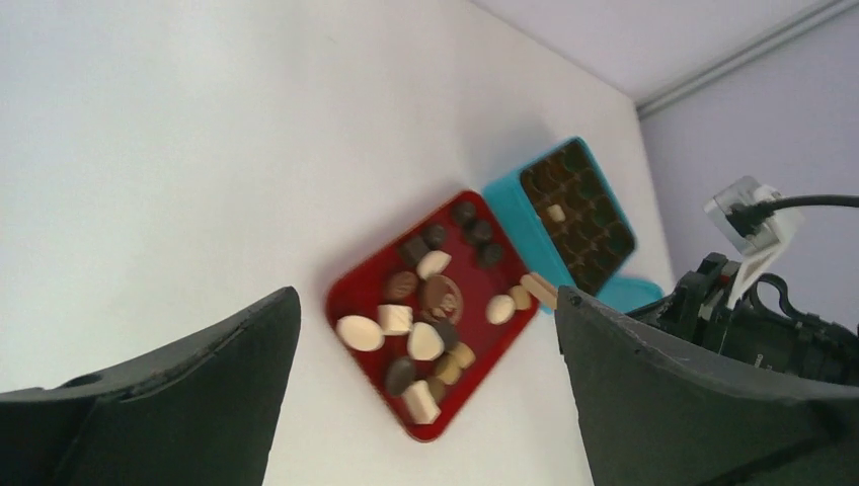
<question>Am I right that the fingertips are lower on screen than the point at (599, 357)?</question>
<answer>nope</answer>
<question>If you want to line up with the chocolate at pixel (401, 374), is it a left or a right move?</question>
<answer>left</answer>
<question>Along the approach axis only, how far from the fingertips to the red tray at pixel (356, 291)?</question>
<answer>approximately 0.14 metres</answer>
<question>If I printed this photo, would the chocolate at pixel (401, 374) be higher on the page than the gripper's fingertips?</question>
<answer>nope</answer>
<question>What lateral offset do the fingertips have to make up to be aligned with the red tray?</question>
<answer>left 0.07 metres</answer>
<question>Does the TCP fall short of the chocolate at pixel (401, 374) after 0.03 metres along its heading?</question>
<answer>yep</answer>
